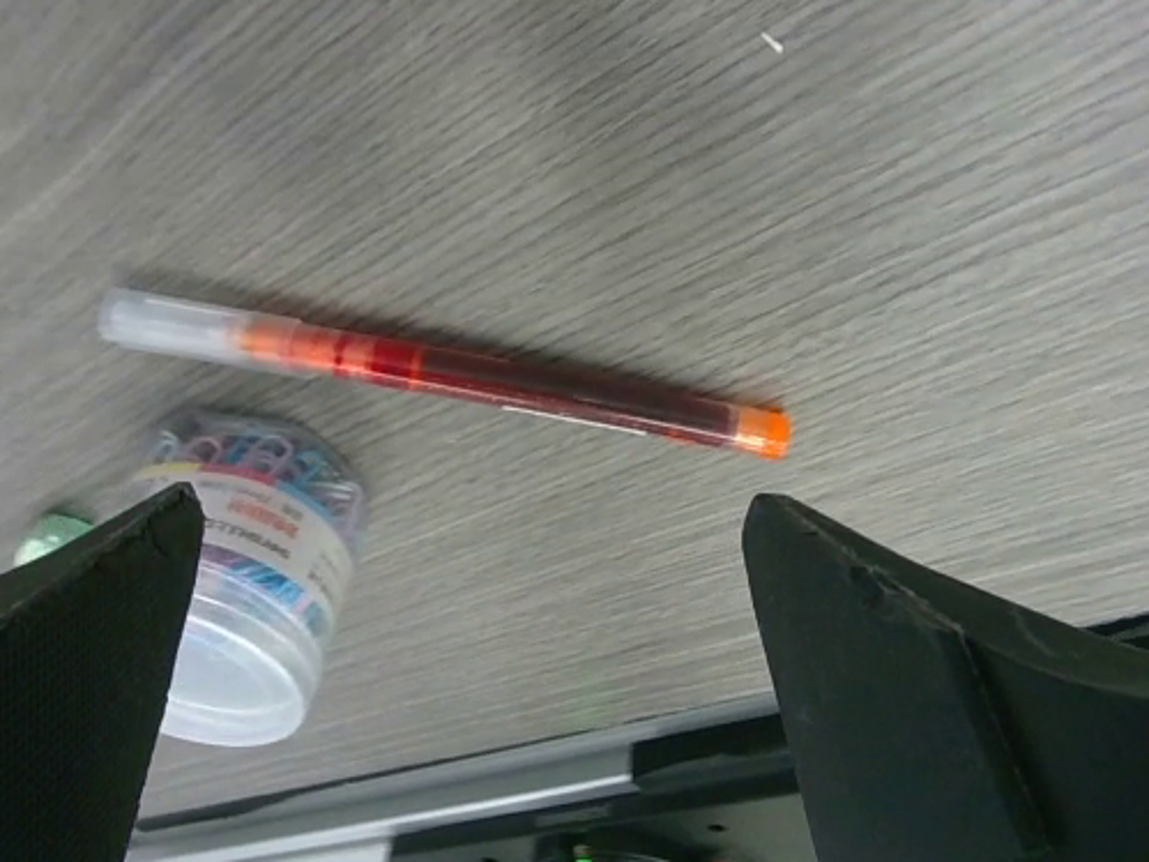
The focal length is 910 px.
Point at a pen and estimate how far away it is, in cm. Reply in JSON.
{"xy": [143, 321], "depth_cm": 18.3}
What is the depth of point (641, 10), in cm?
13.6
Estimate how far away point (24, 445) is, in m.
0.231
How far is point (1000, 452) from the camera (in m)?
0.187
